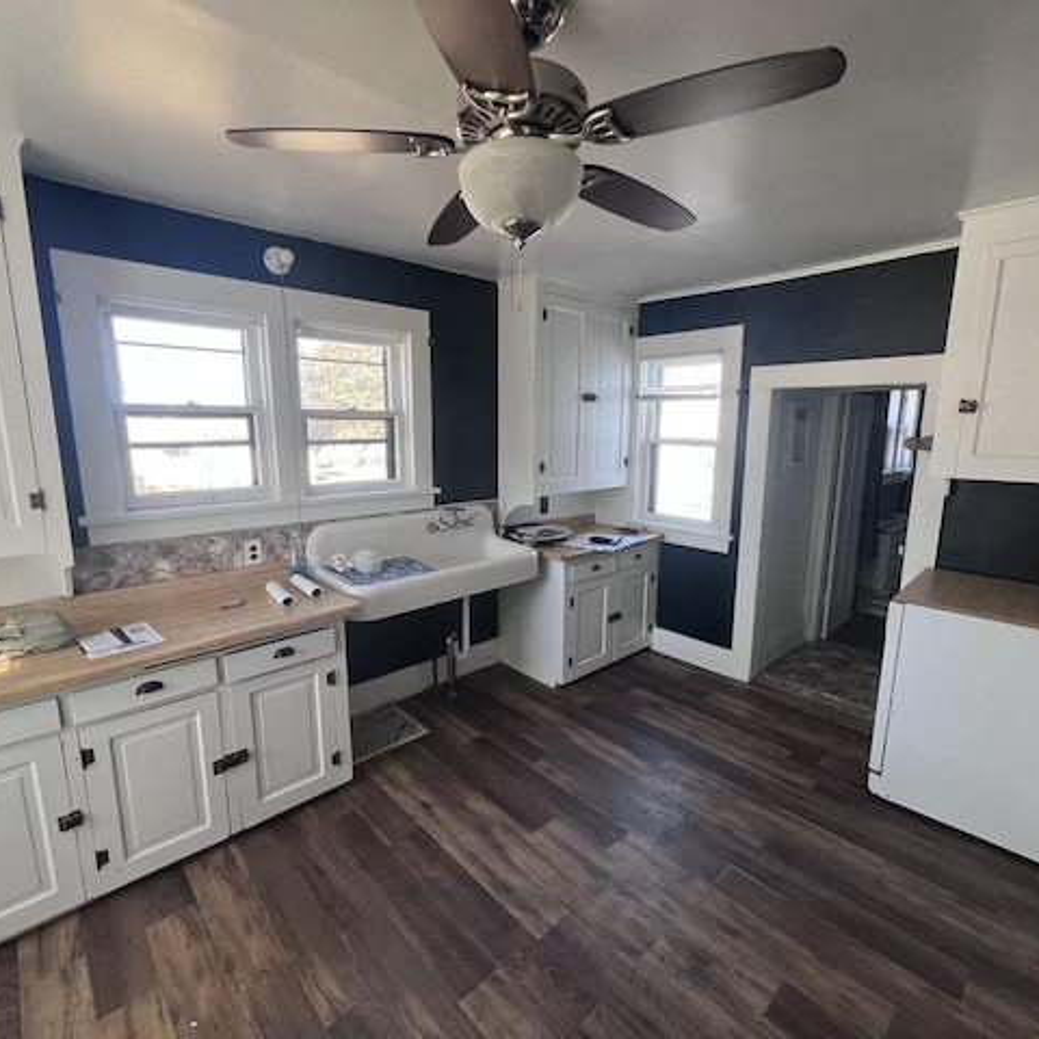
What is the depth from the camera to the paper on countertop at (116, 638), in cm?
188.1
